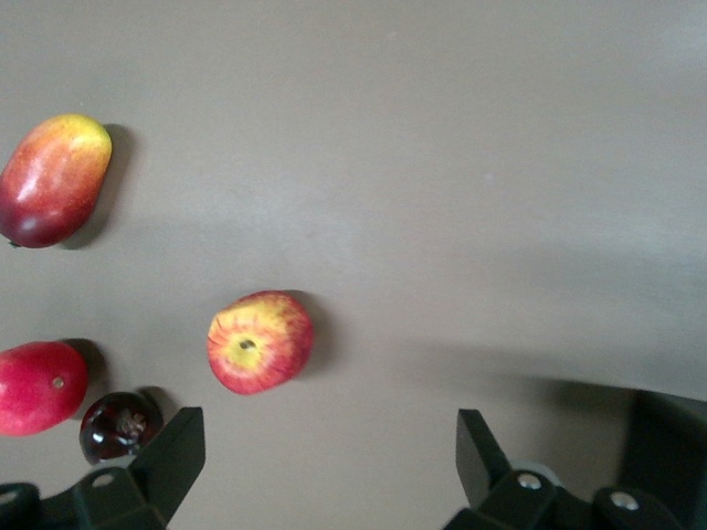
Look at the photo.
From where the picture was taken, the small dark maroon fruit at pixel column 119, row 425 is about 32.6 cm away.
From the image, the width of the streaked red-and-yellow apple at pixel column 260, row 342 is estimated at 7.6 cm.
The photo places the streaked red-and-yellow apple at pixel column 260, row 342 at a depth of 28.6 cm.
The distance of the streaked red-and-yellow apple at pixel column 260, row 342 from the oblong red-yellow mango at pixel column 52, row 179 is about 20.9 cm.
